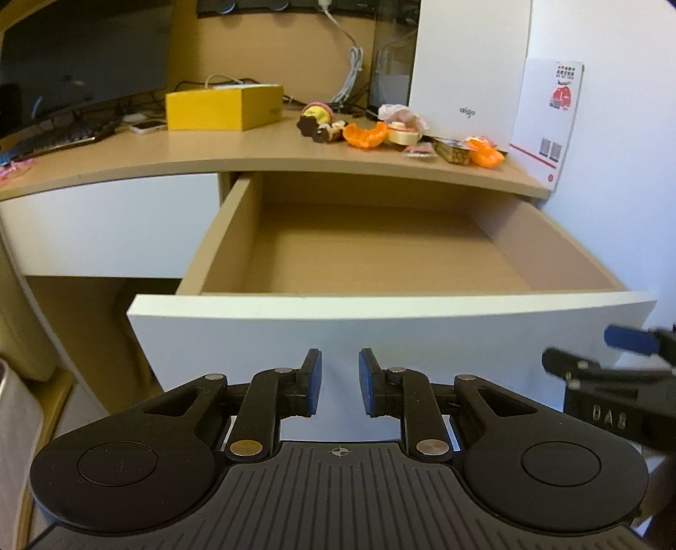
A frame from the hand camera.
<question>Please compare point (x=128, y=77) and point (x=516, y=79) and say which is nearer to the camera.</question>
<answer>point (x=516, y=79)</answer>
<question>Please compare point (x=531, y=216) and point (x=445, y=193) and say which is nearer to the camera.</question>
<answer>point (x=531, y=216)</answer>
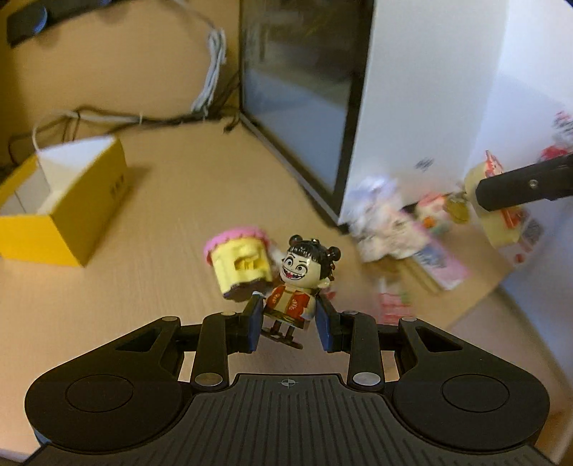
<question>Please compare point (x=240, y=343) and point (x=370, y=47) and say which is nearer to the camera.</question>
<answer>point (x=240, y=343)</answer>
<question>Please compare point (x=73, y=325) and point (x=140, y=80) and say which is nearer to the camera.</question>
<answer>point (x=73, y=325)</answer>
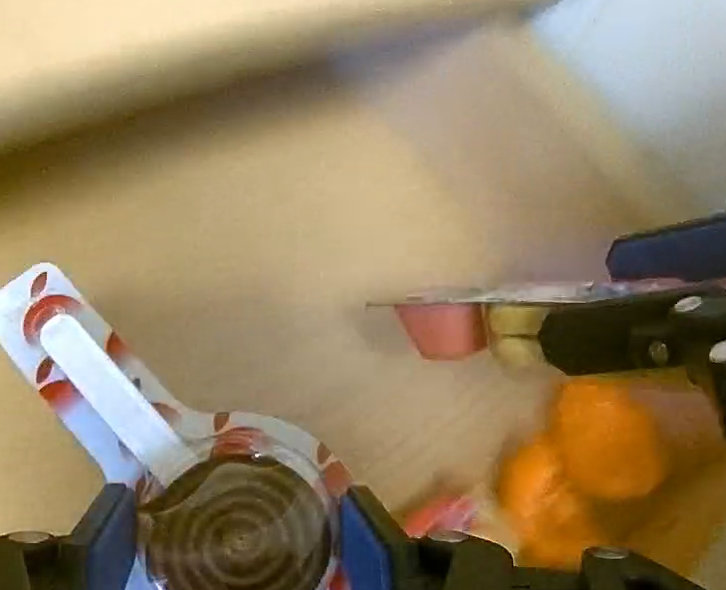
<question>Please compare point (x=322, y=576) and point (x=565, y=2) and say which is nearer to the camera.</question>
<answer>point (x=322, y=576)</answer>
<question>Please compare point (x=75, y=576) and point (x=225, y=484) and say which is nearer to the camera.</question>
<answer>point (x=75, y=576)</answer>
